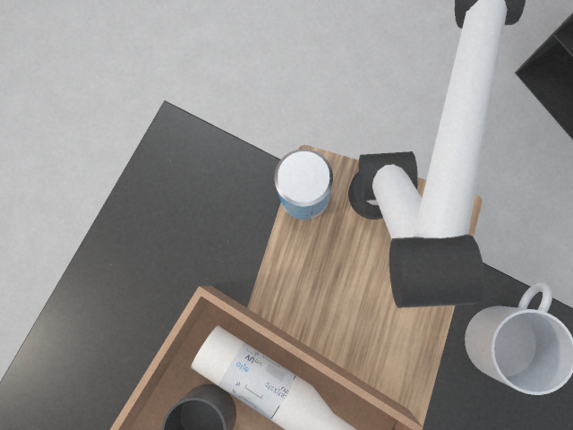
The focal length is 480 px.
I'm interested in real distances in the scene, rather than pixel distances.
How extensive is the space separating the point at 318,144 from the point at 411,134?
301mm

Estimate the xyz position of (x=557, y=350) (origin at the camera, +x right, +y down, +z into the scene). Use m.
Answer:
(0.314, 0.157, 0.560)

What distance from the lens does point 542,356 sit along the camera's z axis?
0.592 metres

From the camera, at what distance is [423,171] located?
1533 millimetres

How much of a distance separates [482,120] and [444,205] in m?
0.100

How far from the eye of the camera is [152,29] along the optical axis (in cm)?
164.7

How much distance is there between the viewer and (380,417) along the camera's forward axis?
2.001ft

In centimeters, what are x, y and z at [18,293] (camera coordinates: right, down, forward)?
(-85.5, 25.0, 153.8)

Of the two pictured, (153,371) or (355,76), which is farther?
(355,76)

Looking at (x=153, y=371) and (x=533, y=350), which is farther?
(x=533, y=350)

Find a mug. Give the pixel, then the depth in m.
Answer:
(522, 345), 0.614 m

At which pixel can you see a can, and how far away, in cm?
(303, 183), 53.6 cm

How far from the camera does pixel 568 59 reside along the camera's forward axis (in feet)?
5.111

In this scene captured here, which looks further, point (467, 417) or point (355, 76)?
point (355, 76)

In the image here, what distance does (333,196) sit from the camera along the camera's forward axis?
65.6cm

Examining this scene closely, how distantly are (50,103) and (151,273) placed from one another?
1.236 metres

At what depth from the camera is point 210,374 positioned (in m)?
0.575

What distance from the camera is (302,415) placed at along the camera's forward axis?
22.00 inches

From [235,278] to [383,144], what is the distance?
3.379 ft
